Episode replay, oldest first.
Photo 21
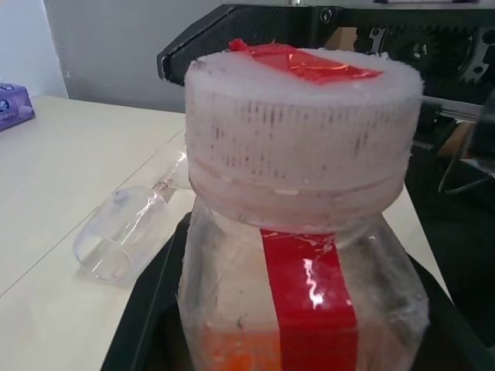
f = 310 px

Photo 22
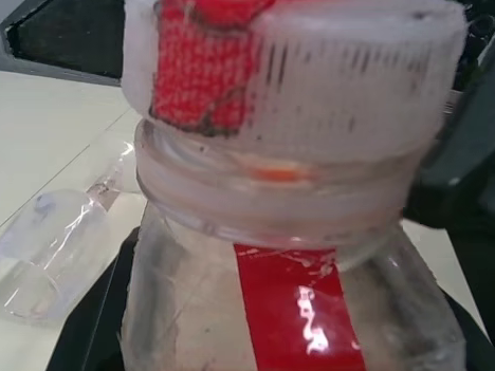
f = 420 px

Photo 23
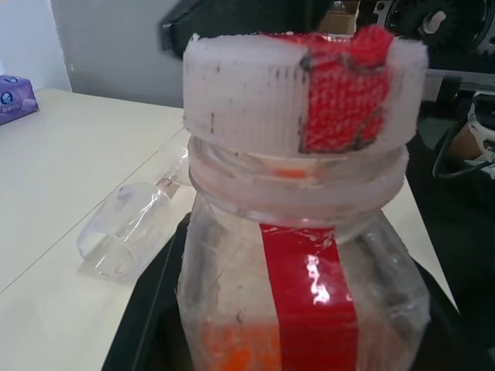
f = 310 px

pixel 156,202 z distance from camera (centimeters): 36
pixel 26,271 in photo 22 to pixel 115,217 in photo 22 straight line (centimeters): 9
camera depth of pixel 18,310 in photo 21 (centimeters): 25
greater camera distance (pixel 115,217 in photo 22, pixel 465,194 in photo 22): pixel 115,217 in photo 22
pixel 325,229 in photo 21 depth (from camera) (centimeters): 6
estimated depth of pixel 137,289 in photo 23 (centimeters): 7
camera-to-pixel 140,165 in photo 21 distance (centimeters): 47
